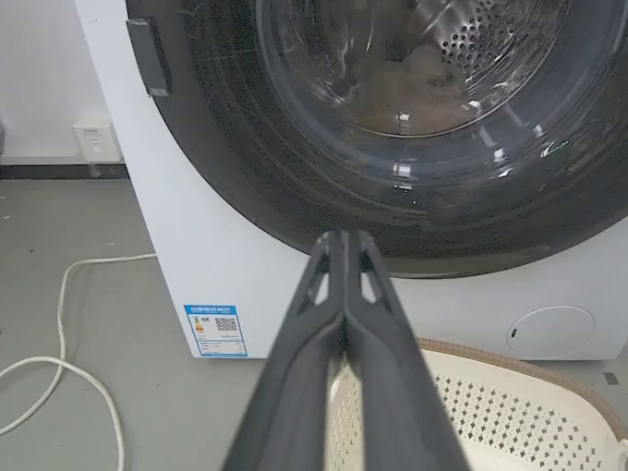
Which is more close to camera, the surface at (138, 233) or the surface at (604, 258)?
surface at (604, 258)
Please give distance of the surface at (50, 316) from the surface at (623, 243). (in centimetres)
89.5
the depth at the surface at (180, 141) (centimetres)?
42.7
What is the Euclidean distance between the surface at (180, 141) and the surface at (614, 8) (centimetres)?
39.7
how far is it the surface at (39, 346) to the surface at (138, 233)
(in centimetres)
29.8
